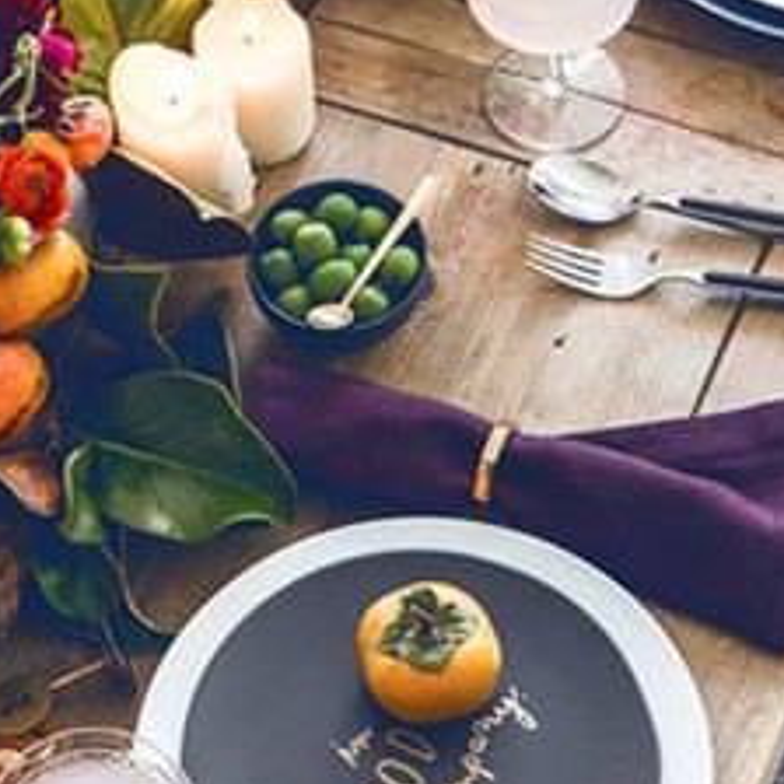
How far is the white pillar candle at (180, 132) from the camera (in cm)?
181.9
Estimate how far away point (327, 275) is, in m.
1.85
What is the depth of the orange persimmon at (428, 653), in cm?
168.9
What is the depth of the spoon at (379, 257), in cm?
183.7
